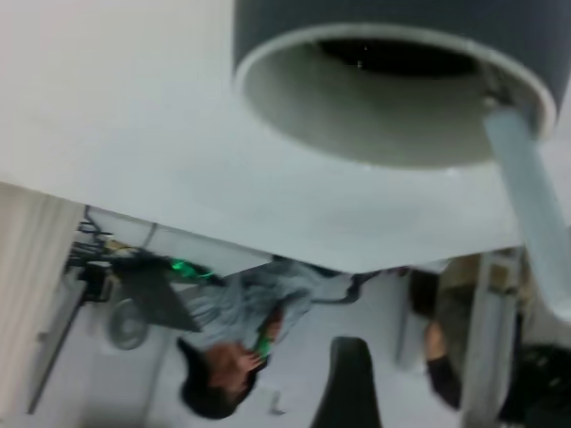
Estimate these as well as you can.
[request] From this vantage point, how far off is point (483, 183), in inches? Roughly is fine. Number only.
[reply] 17
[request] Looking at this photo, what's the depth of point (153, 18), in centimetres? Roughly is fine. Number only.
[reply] 31
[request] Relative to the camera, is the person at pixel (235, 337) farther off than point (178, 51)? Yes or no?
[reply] Yes
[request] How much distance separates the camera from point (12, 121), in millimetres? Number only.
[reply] 486
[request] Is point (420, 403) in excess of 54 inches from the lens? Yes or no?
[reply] Yes
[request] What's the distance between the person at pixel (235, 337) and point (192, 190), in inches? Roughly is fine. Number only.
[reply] 49
